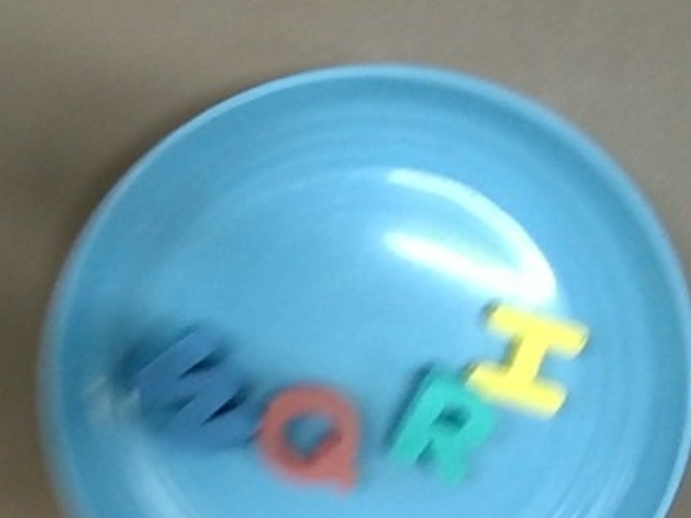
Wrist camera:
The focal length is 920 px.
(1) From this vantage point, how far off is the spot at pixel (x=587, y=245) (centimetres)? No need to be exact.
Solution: approx. 29 cm
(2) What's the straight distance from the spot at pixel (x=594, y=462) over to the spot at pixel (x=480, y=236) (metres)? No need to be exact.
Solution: approx. 0.08 m
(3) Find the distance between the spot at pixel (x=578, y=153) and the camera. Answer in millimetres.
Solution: approx. 273 mm
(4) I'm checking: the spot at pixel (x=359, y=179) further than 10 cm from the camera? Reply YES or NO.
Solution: YES
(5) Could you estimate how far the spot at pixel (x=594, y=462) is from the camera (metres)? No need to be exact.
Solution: approx. 0.30 m
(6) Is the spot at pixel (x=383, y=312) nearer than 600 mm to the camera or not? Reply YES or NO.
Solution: YES
